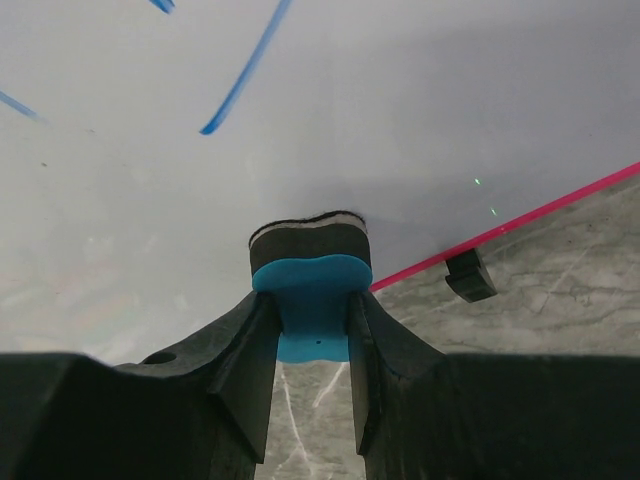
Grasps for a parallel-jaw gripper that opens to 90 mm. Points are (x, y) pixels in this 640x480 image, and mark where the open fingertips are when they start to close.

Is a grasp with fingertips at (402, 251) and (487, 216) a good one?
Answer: No

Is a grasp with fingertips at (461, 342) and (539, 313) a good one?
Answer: No

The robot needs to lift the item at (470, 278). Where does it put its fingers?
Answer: [[429, 292], [509, 259]]

